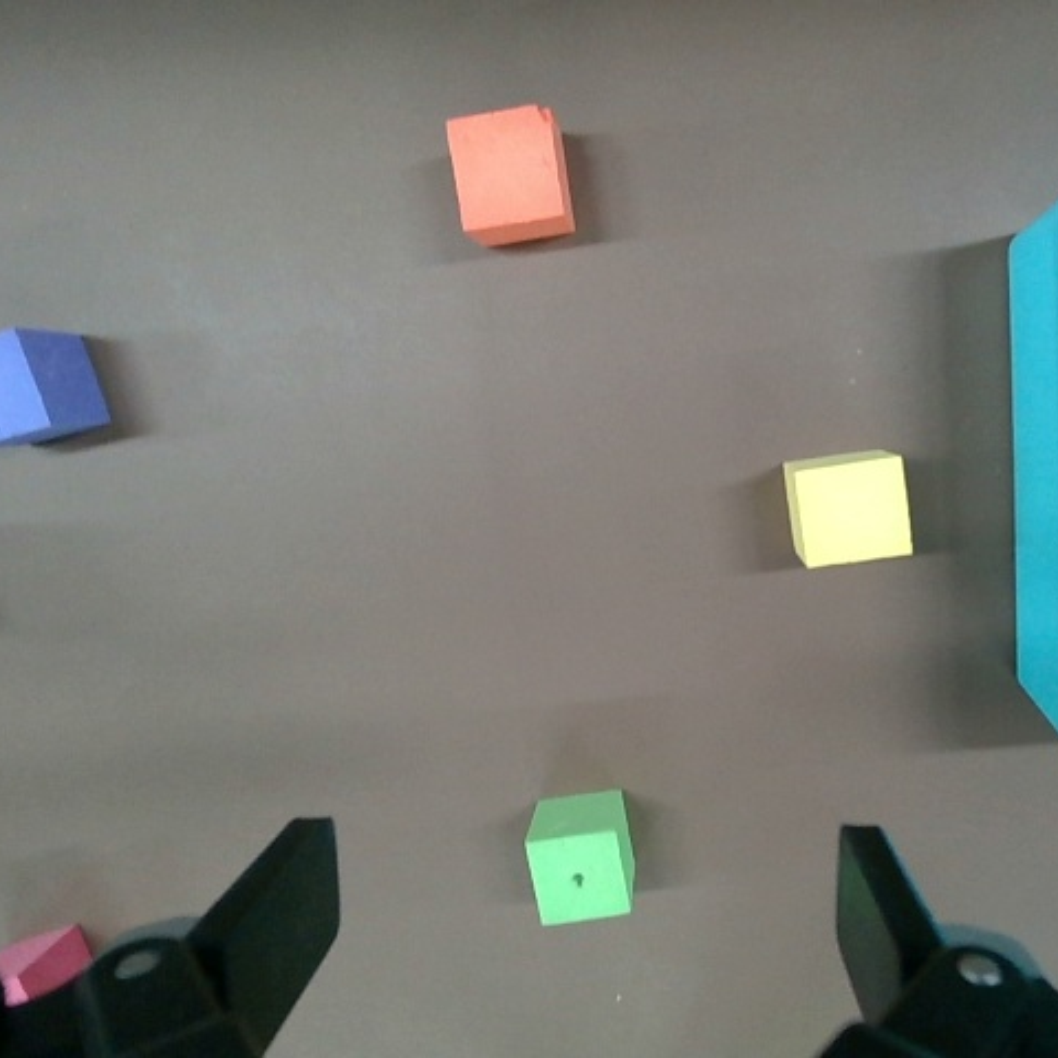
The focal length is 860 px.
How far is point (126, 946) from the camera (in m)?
0.11
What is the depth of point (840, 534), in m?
0.51
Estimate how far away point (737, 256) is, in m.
0.54
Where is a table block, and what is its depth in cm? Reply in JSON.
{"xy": [580, 836], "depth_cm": 55.0}
